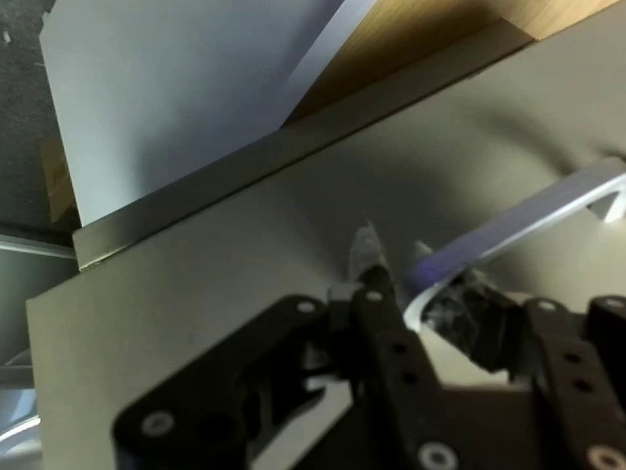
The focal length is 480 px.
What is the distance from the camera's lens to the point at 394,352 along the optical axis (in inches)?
3.83

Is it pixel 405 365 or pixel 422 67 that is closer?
pixel 405 365

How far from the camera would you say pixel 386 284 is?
0.459 feet

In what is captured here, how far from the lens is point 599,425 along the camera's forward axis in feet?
0.251

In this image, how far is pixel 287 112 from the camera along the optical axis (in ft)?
1.185

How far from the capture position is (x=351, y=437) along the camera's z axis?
0.274ft

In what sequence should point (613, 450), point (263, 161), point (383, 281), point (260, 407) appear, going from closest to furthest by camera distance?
1. point (613, 450)
2. point (260, 407)
3. point (383, 281)
4. point (263, 161)

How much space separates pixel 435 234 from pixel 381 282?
7.6 centimetres

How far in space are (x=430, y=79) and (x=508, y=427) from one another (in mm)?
311

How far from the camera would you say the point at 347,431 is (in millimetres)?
85

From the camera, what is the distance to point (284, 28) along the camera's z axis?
378 millimetres

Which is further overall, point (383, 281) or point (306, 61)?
point (306, 61)

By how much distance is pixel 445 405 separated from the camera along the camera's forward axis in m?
0.080

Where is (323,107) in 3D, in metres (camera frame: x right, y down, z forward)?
(0.008, -0.098, 0.369)

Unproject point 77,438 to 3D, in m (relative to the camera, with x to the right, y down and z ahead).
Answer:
(-0.089, 0.077, 0.180)

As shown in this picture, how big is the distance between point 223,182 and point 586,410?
282 millimetres

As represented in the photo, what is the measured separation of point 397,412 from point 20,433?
22.41 inches

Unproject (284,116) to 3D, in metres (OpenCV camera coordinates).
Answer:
(-0.022, -0.090, 0.363)

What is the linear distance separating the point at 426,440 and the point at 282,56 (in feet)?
1.155

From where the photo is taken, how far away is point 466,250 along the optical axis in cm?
15.2

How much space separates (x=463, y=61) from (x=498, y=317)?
29.6 cm

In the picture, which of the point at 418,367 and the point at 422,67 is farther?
the point at 422,67

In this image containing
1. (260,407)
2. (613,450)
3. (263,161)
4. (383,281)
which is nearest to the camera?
(613,450)
